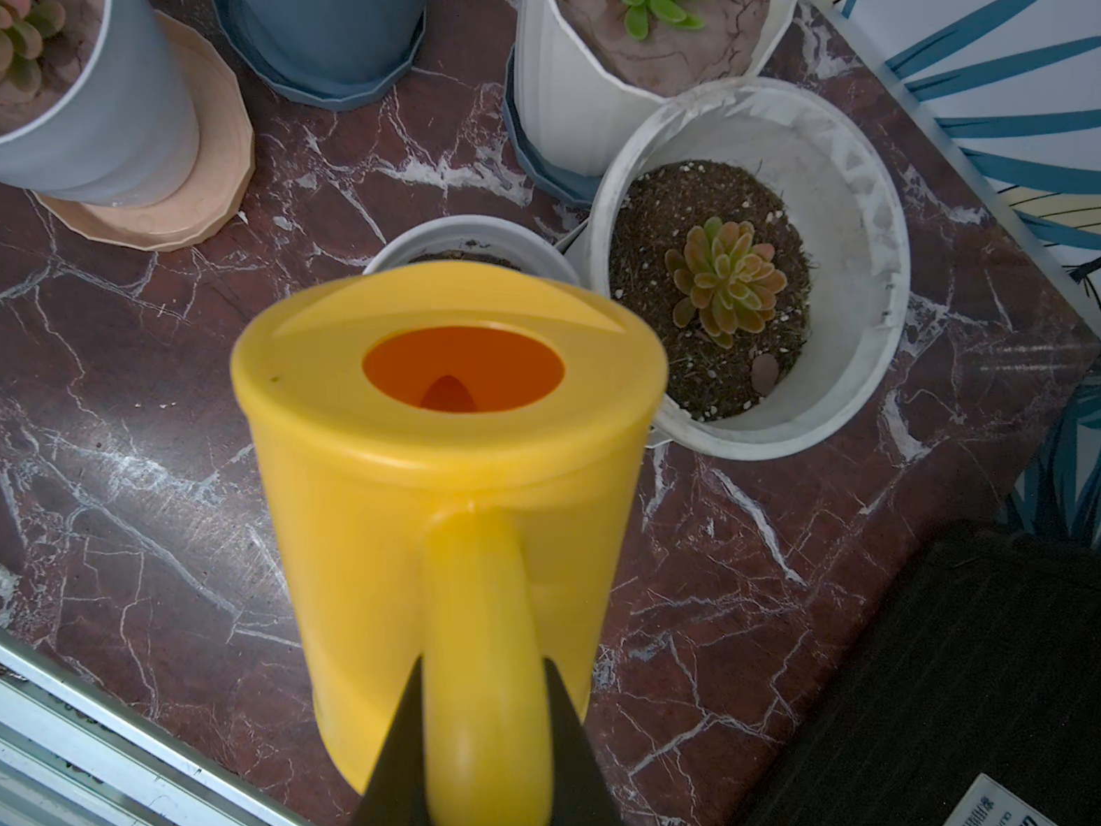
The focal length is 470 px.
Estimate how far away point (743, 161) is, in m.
0.263
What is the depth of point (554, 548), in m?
0.085
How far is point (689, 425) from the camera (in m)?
0.220
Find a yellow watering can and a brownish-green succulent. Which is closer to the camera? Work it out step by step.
Yellow watering can: at (430, 469), depth ≈ 7.0 cm
Brownish-green succulent: at (724, 272), depth ≈ 24.6 cm
Compare the depths: 7.0 < 24.6
Answer: yellow watering can
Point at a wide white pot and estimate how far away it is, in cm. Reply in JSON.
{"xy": [579, 109], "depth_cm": 25.6}
